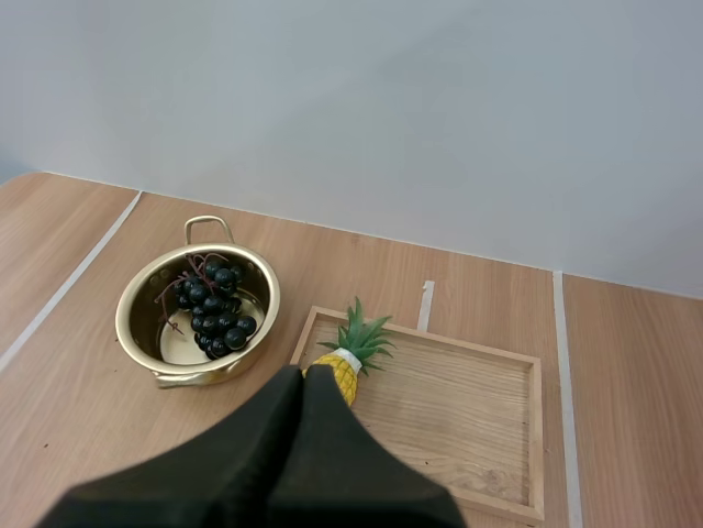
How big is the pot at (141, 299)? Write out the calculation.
Actual size ≈ 15.9 cm
Edges: (147, 367), (256, 254)
Size in the image = sqrt((256 - 147)^2 + (367 - 254)^2) = 157 px
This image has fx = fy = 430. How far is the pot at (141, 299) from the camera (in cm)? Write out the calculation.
Depth = focal length * actual size / size in the image = 430 * 15.9 / 157 = 43.5 cm
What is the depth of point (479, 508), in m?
0.38
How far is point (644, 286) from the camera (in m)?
0.55
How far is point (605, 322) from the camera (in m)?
0.52
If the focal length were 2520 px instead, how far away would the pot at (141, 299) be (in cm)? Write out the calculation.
Depth = focal length * actual size / size in the image = 2520 * 15.9 / 157 = 255.2 cm
